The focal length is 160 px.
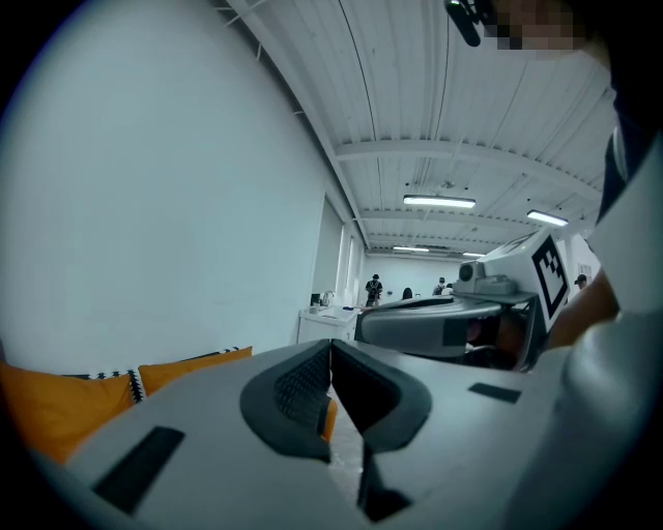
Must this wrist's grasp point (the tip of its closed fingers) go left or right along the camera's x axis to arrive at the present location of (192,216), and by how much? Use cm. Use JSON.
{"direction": "left", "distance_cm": 66.7}

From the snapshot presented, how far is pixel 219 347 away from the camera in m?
0.731

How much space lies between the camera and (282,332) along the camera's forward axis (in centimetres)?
131.7

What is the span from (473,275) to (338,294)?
3.302 meters

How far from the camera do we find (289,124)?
1.137 meters

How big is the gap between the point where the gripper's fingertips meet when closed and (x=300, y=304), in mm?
1578

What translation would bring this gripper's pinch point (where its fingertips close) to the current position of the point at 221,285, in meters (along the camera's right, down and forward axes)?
(-0.621, 0.061, 0.661)

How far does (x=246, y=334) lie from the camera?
0.934 m

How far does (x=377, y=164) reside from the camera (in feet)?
6.421

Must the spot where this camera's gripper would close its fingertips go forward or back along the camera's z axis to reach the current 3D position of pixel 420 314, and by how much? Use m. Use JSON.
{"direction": "back", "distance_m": 0.027}

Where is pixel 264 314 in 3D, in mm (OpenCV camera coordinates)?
(-500, 377, 1110)

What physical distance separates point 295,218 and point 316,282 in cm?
116.7

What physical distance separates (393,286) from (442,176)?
148.45 inches

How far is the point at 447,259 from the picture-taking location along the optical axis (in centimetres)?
449.5

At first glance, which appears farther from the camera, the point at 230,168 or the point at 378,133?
the point at 378,133

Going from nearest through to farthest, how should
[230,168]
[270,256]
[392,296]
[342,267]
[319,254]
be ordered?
[230,168], [270,256], [319,254], [342,267], [392,296]

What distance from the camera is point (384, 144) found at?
1.510m

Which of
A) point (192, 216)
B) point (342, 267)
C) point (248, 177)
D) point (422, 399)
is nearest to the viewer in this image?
point (422, 399)

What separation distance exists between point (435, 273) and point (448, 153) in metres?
4.256

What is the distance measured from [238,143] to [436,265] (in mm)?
5684

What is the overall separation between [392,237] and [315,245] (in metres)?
3.506

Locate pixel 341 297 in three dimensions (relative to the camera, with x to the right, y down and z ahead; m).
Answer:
(0.246, 0.728, 3.408)

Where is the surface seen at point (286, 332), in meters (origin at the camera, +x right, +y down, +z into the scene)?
(-0.413, 0.644, 1.377)

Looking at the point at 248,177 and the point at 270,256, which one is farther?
the point at 270,256

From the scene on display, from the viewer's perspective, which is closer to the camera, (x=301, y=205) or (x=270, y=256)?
(x=270, y=256)

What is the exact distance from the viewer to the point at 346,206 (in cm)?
301.8

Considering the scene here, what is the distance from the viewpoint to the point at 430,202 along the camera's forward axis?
2.058m
